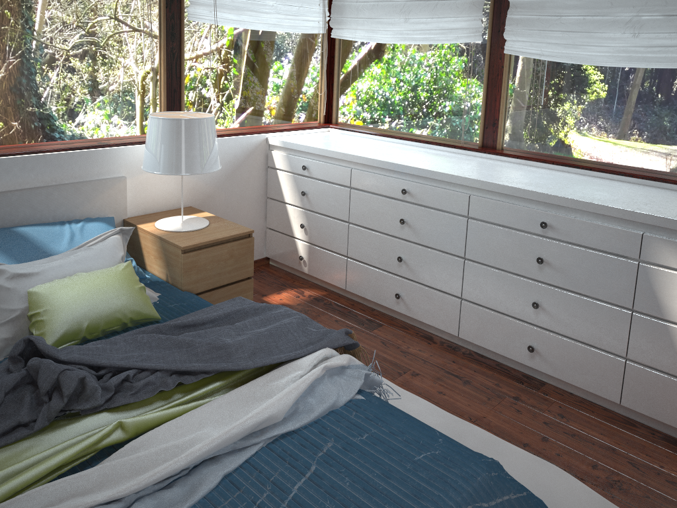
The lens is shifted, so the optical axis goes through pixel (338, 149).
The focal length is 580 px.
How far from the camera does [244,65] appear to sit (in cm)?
379

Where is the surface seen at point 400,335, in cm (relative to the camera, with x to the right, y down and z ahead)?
(33, 98, 304)

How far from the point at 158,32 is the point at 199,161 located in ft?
3.00

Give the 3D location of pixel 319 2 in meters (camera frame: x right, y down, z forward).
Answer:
(-0.14, -1.05, 4.15)

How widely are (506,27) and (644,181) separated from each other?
43.0 inches

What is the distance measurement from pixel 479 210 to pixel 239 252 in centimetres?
123

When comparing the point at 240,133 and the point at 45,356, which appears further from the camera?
the point at 240,133

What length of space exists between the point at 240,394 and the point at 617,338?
5.11 feet

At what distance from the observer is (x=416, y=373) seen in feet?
8.79

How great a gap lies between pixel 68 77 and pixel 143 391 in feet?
6.01

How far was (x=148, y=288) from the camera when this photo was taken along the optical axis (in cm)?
270

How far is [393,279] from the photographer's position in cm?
318

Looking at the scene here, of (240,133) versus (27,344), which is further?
(240,133)

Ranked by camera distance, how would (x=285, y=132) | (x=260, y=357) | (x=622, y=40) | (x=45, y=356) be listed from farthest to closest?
(x=285, y=132)
(x=622, y=40)
(x=260, y=357)
(x=45, y=356)

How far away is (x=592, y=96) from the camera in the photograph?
10.0 feet

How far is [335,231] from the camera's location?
3.46m

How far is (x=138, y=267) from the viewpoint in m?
2.87

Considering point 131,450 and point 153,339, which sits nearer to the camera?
point 131,450

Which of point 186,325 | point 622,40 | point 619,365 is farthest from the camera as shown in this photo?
point 622,40

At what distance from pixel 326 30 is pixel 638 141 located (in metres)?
2.25

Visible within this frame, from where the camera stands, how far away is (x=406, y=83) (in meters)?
3.89

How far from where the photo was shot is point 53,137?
2.98 meters

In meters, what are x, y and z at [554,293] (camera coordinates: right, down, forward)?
(0.95, 0.64, 2.55)
